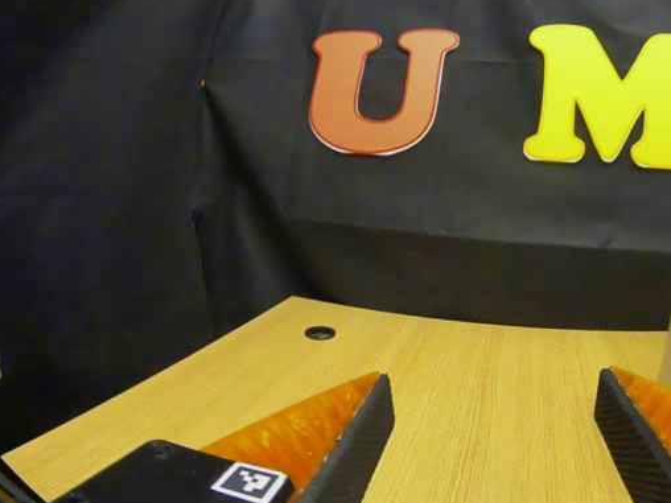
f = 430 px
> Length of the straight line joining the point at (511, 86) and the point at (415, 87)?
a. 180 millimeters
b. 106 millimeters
a. 180 millimeters
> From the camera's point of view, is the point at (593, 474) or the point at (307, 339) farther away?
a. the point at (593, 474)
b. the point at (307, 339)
b. the point at (307, 339)
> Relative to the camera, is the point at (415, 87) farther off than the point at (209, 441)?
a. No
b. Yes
b. Yes
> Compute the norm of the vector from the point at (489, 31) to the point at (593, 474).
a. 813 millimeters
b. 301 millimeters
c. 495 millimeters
a. 813 millimeters
